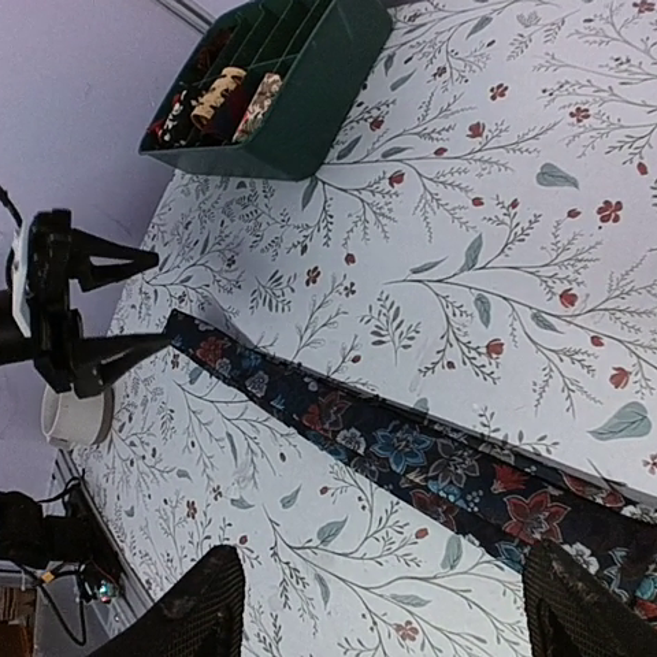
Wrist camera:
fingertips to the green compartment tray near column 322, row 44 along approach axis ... 14.6 inches
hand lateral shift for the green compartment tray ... left 1.9 inches
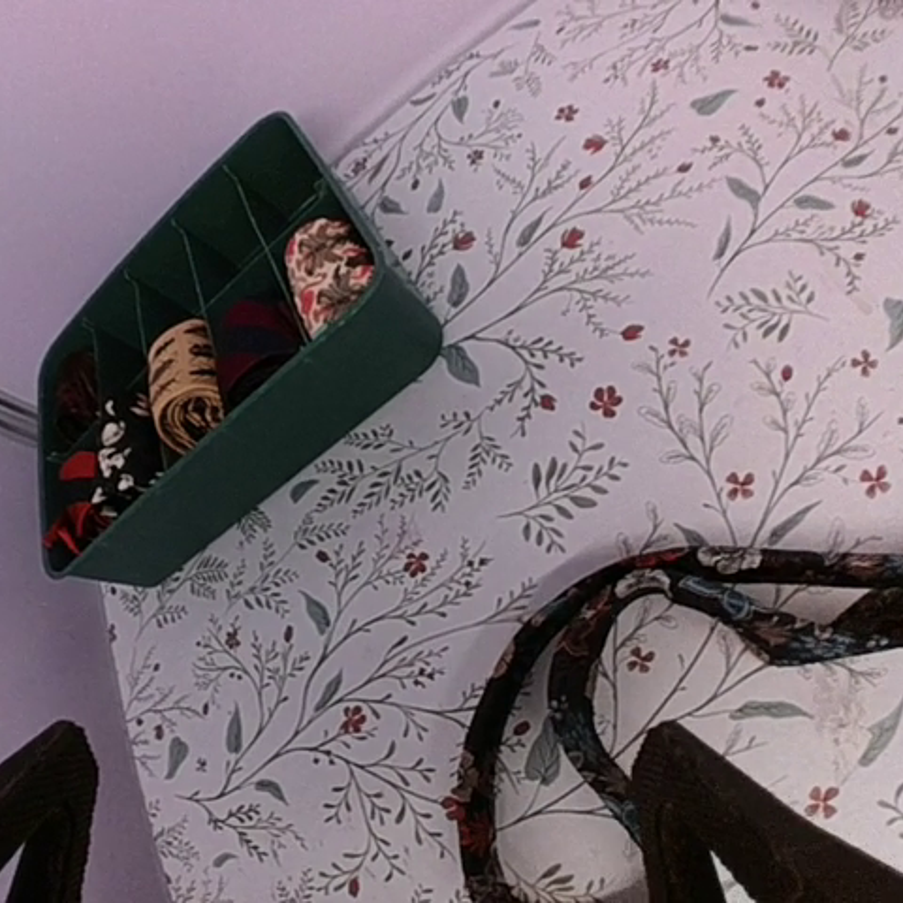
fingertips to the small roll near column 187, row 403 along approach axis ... 11.4 inches
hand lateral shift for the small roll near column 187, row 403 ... left 4.2 inches
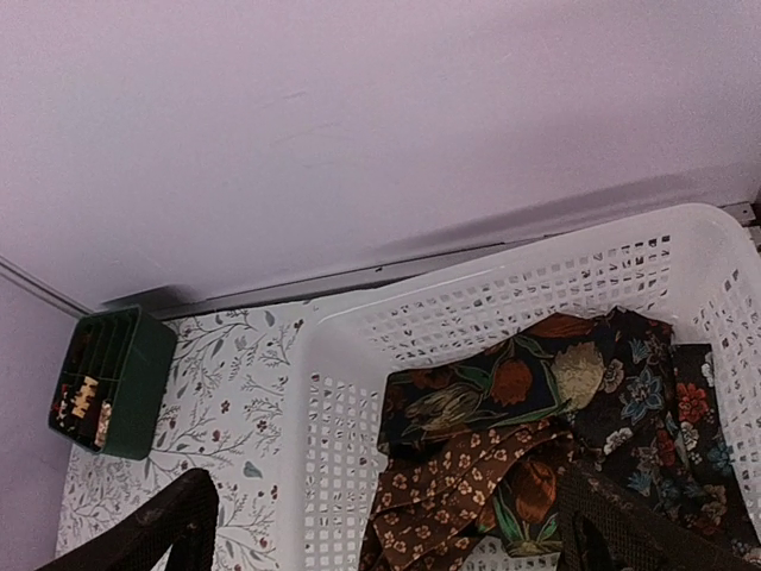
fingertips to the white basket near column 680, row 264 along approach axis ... 6.3 inches
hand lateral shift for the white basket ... right 8.5 inches
